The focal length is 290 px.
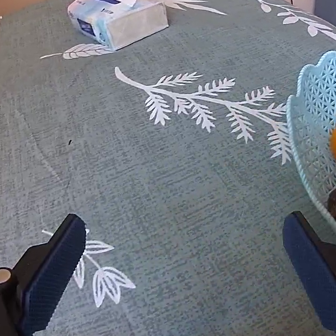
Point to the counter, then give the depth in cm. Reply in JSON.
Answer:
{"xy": [140, 157], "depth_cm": 22.5}

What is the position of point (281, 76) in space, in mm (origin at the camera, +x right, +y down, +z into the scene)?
(120, -95, 274)

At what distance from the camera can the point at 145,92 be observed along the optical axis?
0.274m

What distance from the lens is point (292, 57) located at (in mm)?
291

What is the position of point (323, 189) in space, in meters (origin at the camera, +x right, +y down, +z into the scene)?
(0.099, 0.016, 0.164)

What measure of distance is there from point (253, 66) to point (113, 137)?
17.1 centimetres

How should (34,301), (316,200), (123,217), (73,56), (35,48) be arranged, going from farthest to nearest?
(35,48)
(73,56)
(123,217)
(316,200)
(34,301)

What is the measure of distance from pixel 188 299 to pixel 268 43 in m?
0.301

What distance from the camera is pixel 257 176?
0.201 m

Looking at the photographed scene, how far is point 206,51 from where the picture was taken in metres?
0.314

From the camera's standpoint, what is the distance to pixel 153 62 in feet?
1.001

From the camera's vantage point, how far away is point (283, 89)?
26.1 cm

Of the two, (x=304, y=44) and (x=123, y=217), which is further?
(x=304, y=44)

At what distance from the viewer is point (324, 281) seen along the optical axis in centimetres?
7.3

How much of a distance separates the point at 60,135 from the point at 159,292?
6.47 inches

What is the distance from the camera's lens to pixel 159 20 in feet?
1.120

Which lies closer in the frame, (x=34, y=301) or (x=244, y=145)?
(x=34, y=301)

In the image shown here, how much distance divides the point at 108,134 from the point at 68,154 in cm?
3.9
